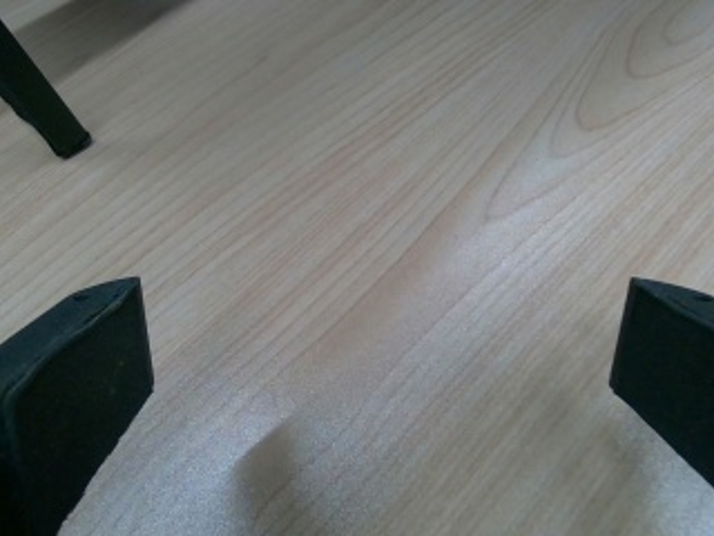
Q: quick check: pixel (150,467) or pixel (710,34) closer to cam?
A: Pixel (150,467), it seems.
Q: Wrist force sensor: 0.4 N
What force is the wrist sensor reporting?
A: 0.4 N
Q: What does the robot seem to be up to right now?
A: Hovering with an open, empty gripper
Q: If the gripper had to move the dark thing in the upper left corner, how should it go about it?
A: Approach slowly and grip it gently
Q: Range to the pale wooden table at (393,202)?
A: The depth is 0.190 m.
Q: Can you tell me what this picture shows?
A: Two dark gripper fingers reach over a pale wood-grain surface, with part of a slim dark object poking in at the upper left.
